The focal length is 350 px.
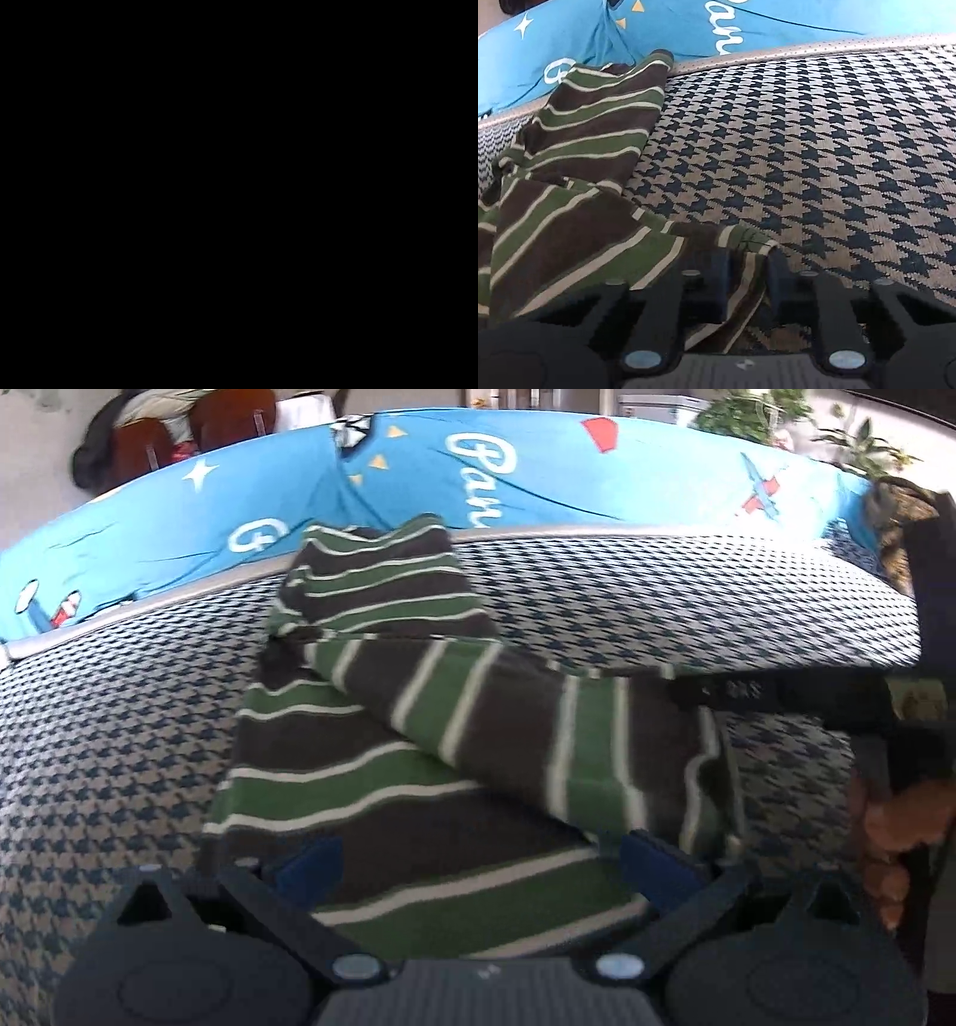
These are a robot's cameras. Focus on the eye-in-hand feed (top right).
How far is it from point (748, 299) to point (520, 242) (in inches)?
6.40

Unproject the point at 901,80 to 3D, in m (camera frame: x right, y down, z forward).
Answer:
(0.186, -0.115, 0.303)

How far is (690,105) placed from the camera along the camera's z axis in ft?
1.162

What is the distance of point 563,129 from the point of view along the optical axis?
36.0 cm

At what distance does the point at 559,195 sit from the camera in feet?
0.769

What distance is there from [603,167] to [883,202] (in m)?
0.221

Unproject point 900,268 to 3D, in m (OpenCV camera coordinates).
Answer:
(0.088, 0.037, 0.148)

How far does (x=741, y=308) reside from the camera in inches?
5.20

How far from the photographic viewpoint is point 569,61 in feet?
1.659

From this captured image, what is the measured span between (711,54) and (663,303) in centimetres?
44.7

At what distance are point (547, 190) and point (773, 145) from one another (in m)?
0.178

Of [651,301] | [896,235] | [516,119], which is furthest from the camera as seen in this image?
[516,119]

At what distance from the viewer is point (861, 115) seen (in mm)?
267

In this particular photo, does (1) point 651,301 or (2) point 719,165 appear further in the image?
(2) point 719,165

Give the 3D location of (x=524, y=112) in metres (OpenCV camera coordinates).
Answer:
(-0.339, -0.136, 0.525)

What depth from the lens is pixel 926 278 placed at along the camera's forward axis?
0.138m

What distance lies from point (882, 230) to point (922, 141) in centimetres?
10.1

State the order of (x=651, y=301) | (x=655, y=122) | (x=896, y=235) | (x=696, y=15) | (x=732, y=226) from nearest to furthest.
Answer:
(x=651, y=301)
(x=896, y=235)
(x=732, y=226)
(x=655, y=122)
(x=696, y=15)

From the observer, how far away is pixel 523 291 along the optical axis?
17.2 centimetres

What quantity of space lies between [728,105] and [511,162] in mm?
228

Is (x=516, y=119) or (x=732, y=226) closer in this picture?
(x=732, y=226)

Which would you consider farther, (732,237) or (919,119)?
(919,119)

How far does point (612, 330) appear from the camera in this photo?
7.6 cm
